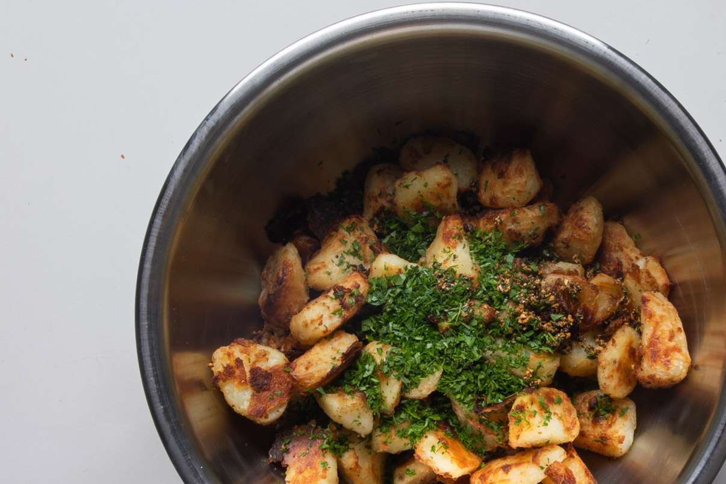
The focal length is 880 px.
How wide is the golden brown potato seen at (661, 344) where the fingers would close on it in millimeters?
19 mm
What depth does the camera see the crispy potato chunk seen at (513, 474) at in millimeters?
359 mm
Next: overall length of the golden brown potato seen at (661, 344). In millimeters, please.
39 mm
What distance separates the golden brown potato seen at (661, 344) from the camera in millimeters?
367 mm
